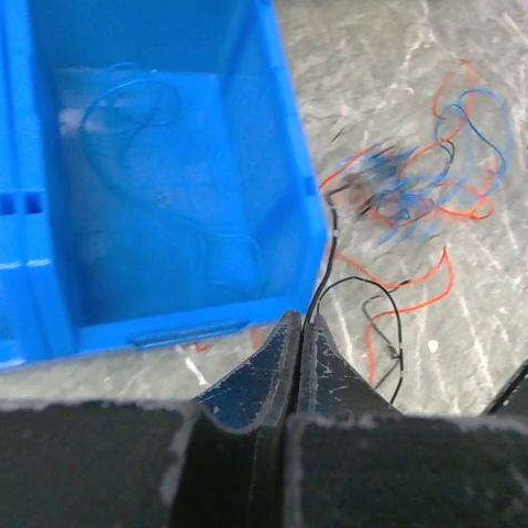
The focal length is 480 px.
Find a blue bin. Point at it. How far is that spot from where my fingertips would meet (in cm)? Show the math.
Where the fingertips would meet: pixel (307, 322), depth ~ 14.9 cm
Blue bin: pixel (177, 233), depth ~ 35.3 cm
Ahead = object depth - fingertip depth = 35.3 - 14.9 = 20.4 cm
Right of the fingertips ~ -10.5 cm
Down from the fingertips ~ -4.2 cm
Straight-line distance = sqrt(ahead**2 + right**2 + down**2) = sqrt(20.4**2 + (-10.5)**2 + (-4.2)**2) = 23.3 cm
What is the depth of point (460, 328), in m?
0.433
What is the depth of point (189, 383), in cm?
33.0
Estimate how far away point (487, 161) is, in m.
0.509
